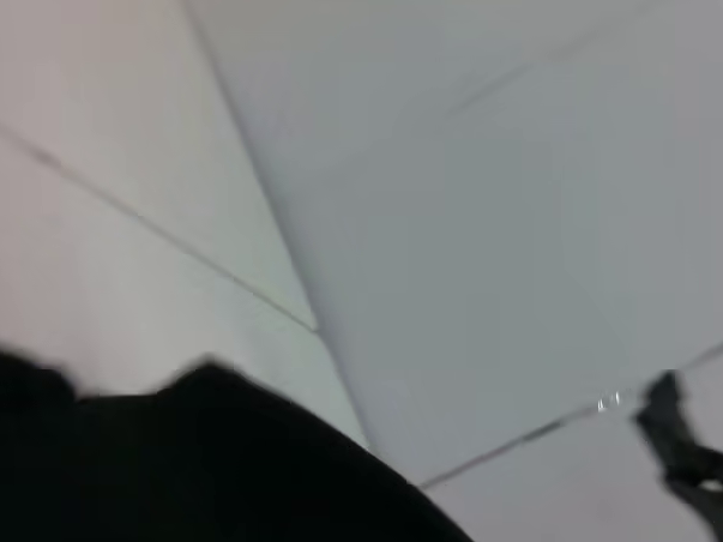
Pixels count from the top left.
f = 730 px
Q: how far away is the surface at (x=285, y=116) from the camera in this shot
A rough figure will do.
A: 91 cm
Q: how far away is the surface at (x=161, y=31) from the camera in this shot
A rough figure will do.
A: 79 cm
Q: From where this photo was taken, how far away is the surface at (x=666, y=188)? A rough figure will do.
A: 76 cm
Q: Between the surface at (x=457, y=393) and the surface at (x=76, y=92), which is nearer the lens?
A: the surface at (x=76, y=92)
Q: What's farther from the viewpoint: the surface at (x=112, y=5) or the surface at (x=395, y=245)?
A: the surface at (x=395, y=245)
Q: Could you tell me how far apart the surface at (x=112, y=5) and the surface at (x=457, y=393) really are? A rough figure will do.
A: 50 cm
